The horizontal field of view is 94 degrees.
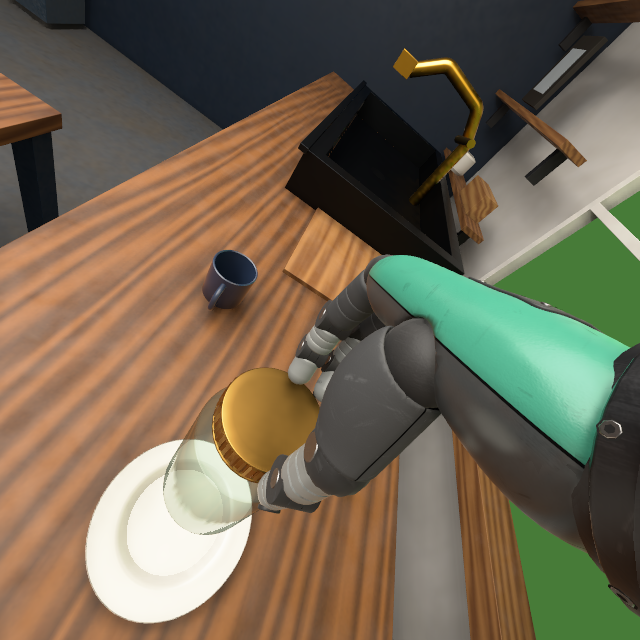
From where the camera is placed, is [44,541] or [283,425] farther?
[44,541]

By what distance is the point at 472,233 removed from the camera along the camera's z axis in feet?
5.338

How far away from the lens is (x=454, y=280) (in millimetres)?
103

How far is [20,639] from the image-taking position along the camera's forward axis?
29.6 centimetres

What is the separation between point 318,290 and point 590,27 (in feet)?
9.455

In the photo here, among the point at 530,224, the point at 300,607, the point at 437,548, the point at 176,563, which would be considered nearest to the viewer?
the point at 176,563

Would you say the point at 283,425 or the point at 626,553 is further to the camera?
the point at 283,425

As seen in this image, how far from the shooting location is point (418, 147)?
2.086 meters

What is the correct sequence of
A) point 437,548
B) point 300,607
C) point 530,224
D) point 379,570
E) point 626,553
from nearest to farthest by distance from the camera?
1. point 626,553
2. point 300,607
3. point 379,570
4. point 437,548
5. point 530,224

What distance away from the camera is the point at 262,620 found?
0.401 m

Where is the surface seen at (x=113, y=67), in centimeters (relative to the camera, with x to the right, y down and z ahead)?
(-176.5, -215.8, 254.3)

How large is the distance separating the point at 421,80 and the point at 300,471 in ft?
10.185

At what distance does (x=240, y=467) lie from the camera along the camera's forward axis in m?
0.179

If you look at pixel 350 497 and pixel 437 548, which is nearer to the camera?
pixel 350 497

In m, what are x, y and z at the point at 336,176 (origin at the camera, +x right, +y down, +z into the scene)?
(0.053, -0.461, 0.956)

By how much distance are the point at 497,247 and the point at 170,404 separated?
204.8 cm

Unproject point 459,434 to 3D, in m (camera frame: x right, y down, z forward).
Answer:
(0.037, 0.031, 0.080)

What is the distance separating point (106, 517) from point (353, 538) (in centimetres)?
38.5

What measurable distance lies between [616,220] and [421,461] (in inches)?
51.35

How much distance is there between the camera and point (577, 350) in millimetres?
65

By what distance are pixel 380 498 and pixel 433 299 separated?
2.029 ft

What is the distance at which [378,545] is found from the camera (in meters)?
0.541

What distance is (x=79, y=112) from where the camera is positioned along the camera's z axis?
2071mm
